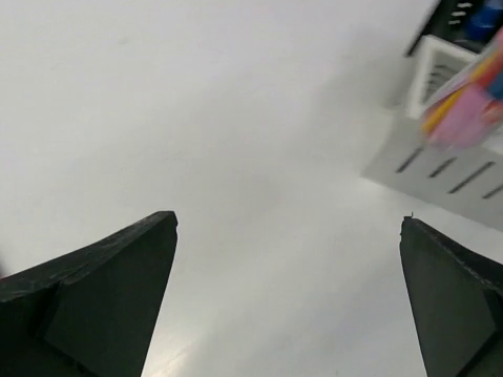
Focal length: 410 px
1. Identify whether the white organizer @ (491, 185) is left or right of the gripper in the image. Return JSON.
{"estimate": "right"}
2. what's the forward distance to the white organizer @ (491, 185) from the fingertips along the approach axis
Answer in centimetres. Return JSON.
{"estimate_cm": 17}
